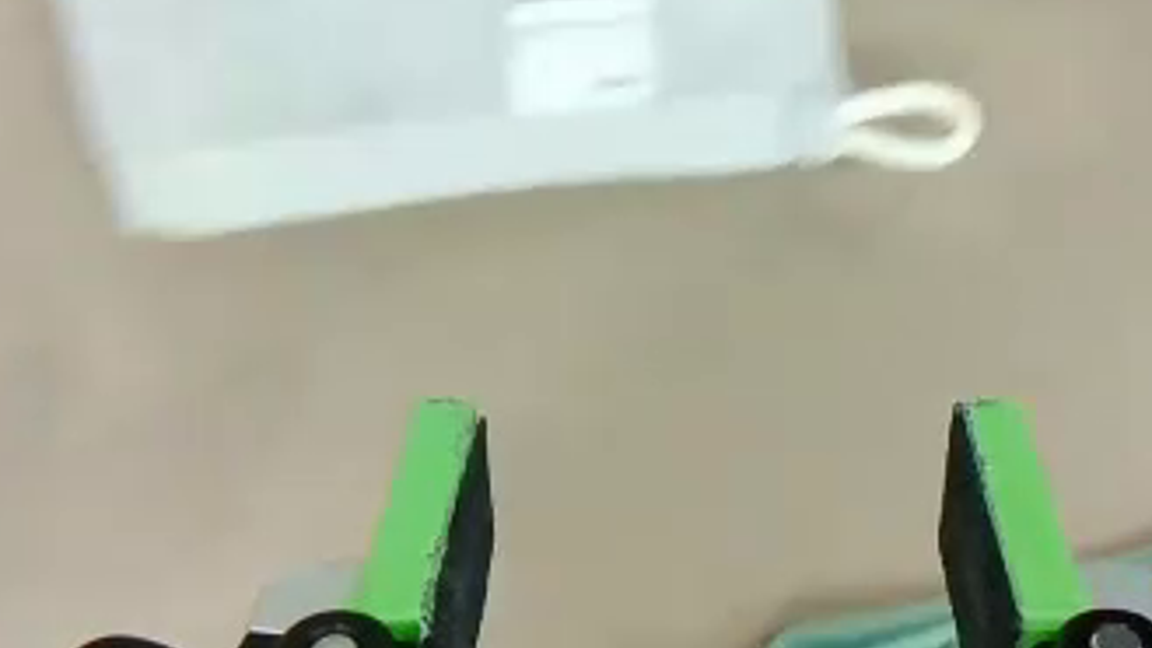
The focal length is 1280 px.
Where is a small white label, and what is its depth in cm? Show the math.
Location: (583, 54)
Opposite edges: (509, 54), (656, 54)
Size in pixels = 656 − 509 = 147 px
Physical size ≈ 3.4 cm
Distance = focal length × physical size / size in pixels = 1280 × 3.4 / 147 = 29.6 cm
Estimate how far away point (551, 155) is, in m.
0.297
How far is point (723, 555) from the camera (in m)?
0.335
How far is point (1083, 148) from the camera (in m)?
0.325
